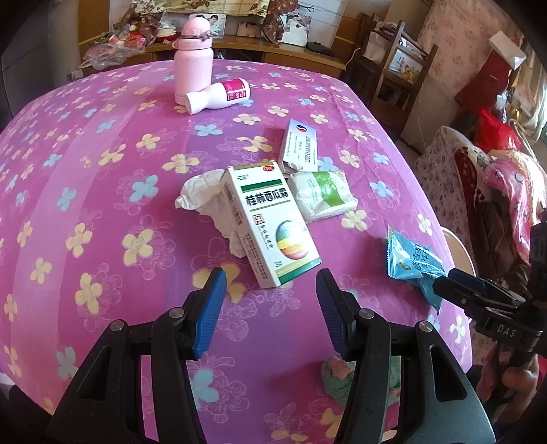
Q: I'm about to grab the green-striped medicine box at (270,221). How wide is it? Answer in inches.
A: 2.2 in
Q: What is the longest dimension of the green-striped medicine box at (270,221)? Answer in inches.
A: 3.9 in
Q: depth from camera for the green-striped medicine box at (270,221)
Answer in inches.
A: 6.5 in
